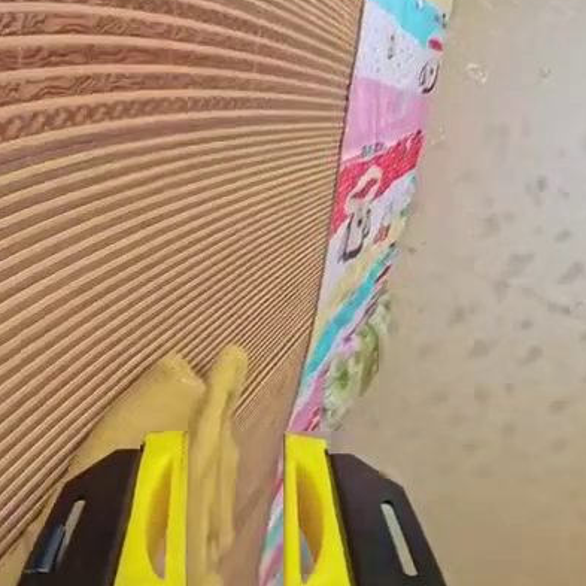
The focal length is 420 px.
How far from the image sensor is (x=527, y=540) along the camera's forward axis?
5.050 feet

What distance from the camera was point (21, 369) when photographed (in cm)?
16.5

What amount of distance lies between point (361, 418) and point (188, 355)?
4.701ft

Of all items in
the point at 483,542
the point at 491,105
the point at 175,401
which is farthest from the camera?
the point at 483,542

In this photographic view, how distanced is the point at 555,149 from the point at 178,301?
3.983 ft

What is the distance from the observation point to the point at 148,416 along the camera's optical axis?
23.2cm

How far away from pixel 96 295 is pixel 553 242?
1.307 m

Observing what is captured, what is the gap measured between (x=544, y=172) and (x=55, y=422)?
4.319 feet

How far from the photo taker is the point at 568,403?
1292mm

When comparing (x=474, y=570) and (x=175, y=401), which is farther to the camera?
(x=474, y=570)

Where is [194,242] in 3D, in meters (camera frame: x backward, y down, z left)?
(-0.283, -0.036, 0.064)

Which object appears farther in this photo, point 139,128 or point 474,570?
point 474,570

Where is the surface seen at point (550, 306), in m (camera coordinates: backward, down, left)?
(-1.228, -0.014, -0.808)

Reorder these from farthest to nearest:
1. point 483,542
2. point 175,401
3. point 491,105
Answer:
point 483,542, point 491,105, point 175,401

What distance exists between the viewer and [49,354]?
0.181 meters

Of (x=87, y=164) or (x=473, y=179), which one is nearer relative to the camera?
(x=87, y=164)

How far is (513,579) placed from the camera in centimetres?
164.7

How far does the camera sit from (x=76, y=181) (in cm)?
17.7

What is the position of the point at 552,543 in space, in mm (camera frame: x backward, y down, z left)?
(-1485, 1005, -1237)

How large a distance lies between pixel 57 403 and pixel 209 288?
0.507 feet

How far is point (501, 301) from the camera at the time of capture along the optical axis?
4.225 feet

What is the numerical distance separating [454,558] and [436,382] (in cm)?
105.2

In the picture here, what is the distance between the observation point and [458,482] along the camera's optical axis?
1.580 m
